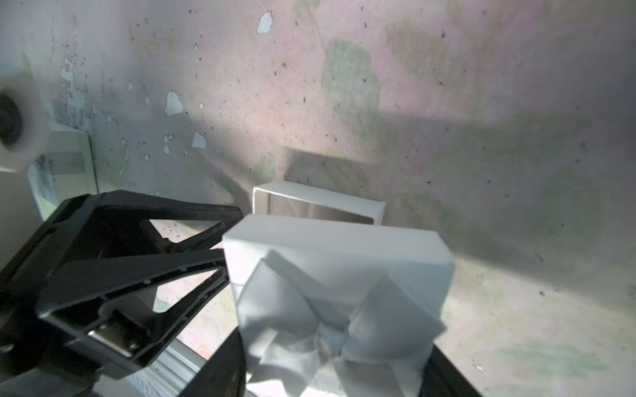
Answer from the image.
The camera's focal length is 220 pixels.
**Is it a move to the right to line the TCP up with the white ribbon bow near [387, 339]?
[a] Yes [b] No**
[a]

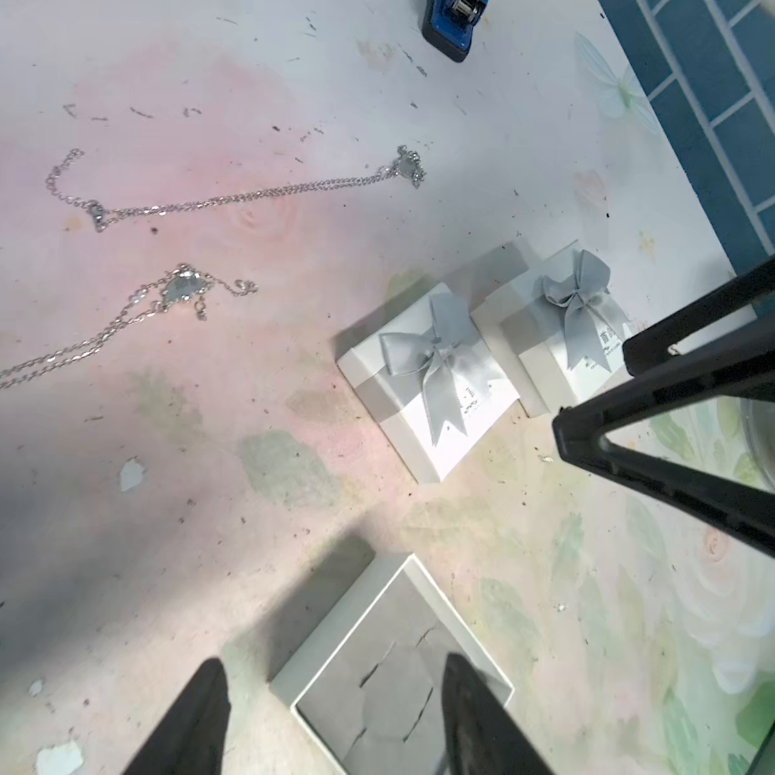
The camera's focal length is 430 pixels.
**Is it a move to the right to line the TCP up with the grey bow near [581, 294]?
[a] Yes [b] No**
[a]

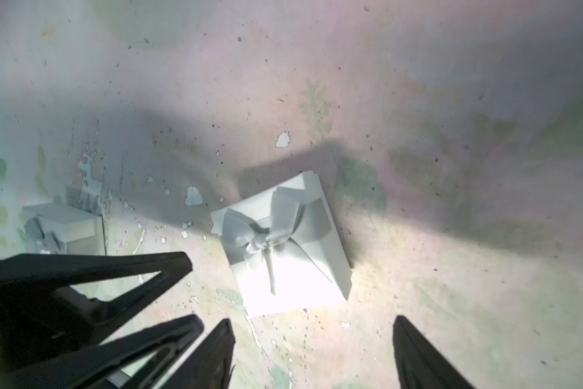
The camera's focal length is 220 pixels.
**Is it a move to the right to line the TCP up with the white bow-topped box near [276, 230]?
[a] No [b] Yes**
[a]

